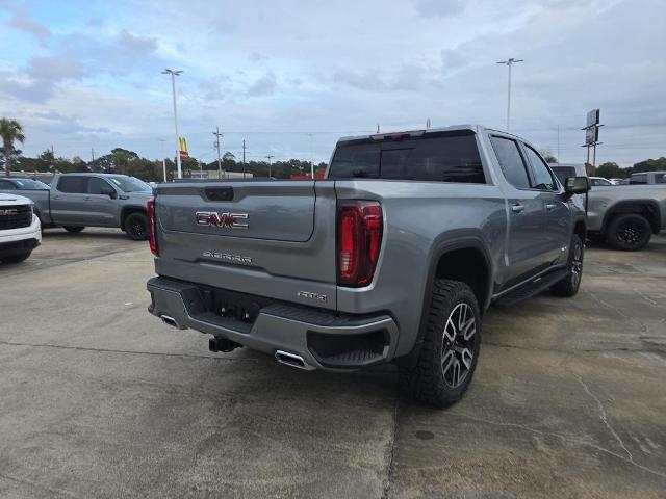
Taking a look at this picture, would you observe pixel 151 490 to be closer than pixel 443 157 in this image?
Yes

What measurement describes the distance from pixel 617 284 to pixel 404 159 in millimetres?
4668

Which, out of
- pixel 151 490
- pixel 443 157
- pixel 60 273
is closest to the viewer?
pixel 151 490

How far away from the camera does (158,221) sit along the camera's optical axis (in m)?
3.60

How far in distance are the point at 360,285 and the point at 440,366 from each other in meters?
0.92

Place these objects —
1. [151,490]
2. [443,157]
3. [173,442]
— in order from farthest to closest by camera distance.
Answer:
1. [443,157]
2. [173,442]
3. [151,490]

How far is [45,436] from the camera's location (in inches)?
118

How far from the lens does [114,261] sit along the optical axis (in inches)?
372

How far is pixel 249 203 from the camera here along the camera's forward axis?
2906 millimetres

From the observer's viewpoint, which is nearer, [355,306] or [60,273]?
[355,306]

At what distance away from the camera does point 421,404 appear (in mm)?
3262

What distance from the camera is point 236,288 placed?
10.1ft

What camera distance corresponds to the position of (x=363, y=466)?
8.73 feet

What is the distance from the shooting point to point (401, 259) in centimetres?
266

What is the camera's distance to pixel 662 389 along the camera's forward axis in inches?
142

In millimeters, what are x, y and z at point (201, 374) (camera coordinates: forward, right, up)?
(3896, -1021, -972)

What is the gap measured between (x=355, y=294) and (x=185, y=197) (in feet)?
4.88

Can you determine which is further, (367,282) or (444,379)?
(444,379)

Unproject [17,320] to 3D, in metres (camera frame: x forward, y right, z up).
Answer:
(5.42, -3.41, -0.77)

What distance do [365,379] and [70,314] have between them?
3.70 m

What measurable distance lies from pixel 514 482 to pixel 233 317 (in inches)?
72.0

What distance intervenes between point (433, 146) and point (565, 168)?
808 centimetres

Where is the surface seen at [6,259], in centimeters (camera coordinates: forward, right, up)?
(929, -603, -18)
